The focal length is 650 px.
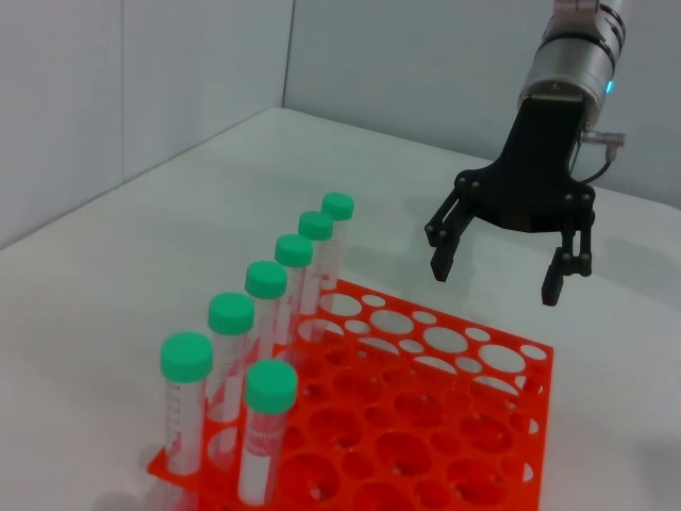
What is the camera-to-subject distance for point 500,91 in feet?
2.831

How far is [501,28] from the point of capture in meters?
0.828

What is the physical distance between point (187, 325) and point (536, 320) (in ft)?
0.965

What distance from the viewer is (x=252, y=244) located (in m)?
0.596

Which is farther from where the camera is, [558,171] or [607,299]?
[607,299]

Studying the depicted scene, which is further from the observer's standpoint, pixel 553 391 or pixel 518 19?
pixel 518 19

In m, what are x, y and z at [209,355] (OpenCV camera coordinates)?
(-0.051, 0.040, 0.266)

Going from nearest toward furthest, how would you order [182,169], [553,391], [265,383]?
1. [265,383]
2. [553,391]
3. [182,169]

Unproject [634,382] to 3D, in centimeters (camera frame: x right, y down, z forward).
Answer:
(23.4, 9.7, 50.8)

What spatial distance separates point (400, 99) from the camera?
2.986 feet

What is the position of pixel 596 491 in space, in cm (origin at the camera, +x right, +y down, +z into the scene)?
(16.2, 14.4, 40.2)

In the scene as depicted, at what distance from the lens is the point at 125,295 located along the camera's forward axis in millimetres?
496

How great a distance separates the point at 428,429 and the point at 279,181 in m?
0.437

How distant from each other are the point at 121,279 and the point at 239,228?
0.450 feet

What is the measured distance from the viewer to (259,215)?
64.6cm

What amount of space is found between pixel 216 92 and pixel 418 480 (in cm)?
58.3

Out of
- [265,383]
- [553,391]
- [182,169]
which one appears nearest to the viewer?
[265,383]

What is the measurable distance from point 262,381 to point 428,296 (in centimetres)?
33.0

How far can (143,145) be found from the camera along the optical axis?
2.189 feet

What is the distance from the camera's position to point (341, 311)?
503mm

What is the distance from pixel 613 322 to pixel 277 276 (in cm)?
38.0

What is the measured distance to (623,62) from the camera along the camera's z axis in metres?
0.810
